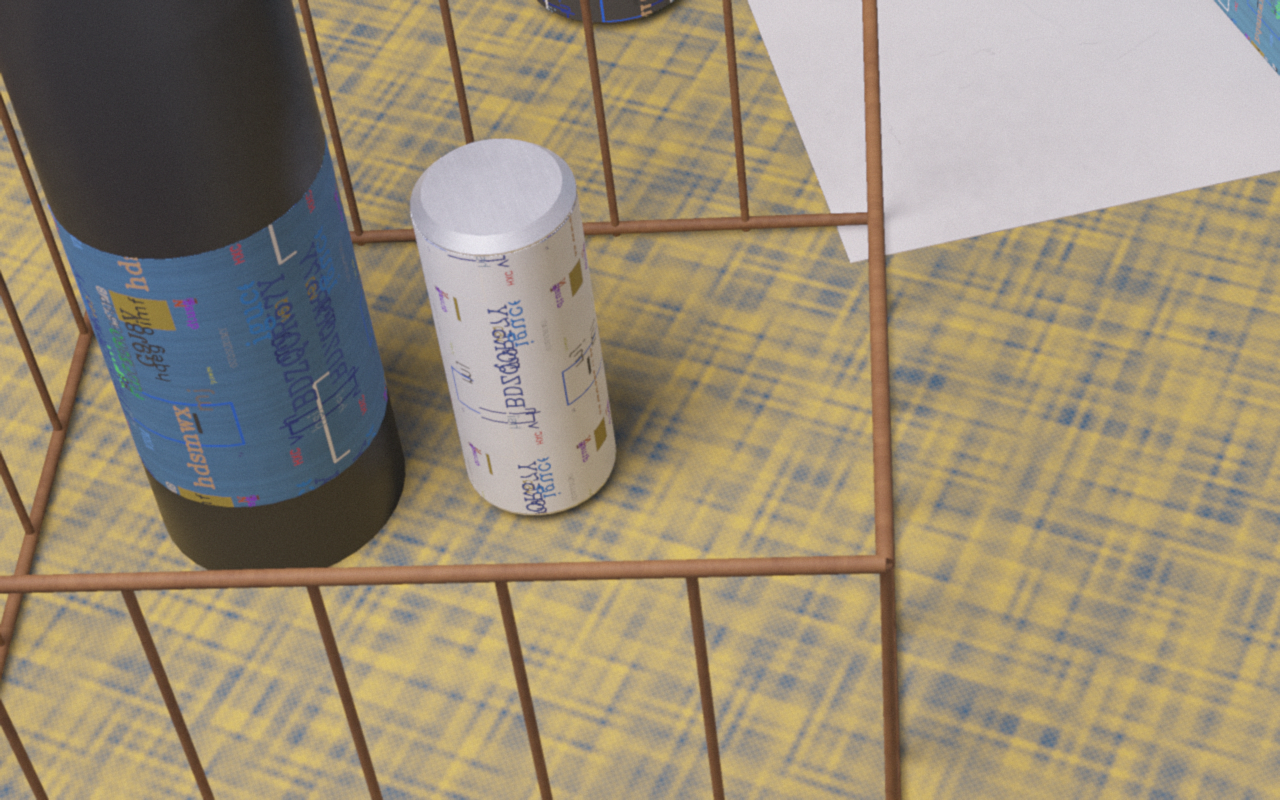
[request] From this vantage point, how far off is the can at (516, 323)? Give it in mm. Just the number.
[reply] 794
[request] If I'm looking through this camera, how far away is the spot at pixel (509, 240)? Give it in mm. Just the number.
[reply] 772
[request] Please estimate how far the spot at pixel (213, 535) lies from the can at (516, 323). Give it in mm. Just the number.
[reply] 137
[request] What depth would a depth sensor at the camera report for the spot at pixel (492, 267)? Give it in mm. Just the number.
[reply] 776
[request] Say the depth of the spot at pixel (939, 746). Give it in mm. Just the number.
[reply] 790
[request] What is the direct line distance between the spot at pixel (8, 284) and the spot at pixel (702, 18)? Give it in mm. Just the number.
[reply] 305
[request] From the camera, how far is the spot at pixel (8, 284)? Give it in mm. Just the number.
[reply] 975
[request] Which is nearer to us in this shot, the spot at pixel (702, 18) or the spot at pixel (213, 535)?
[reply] spot at pixel (213, 535)
